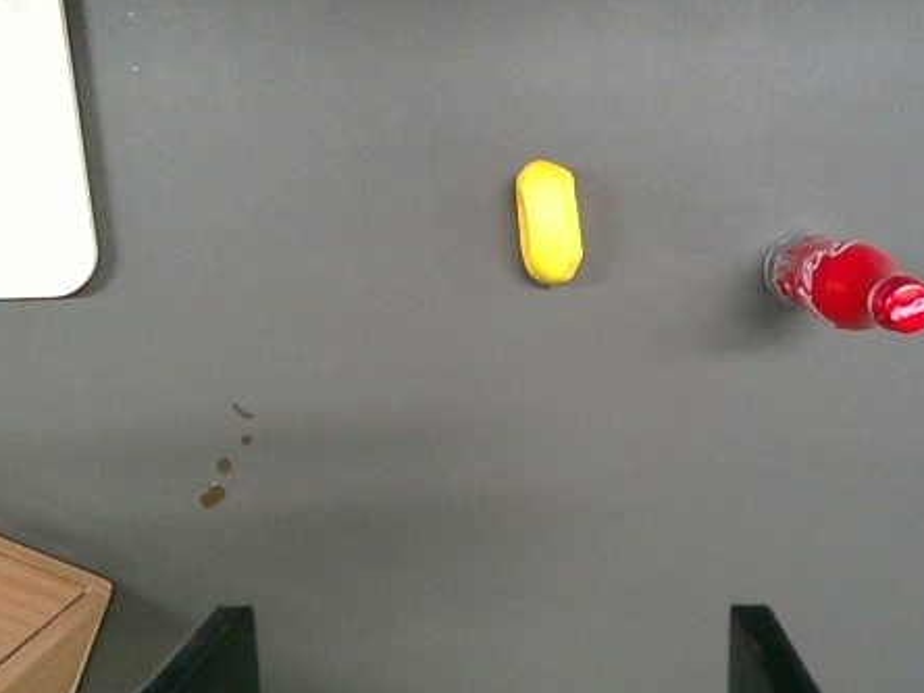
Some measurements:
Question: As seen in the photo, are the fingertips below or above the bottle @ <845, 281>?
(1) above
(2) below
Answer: 2

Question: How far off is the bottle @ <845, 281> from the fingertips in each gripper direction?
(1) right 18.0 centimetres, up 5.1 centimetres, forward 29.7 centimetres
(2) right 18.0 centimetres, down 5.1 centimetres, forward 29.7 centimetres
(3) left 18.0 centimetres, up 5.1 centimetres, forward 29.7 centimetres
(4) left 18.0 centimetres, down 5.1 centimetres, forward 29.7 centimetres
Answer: 1

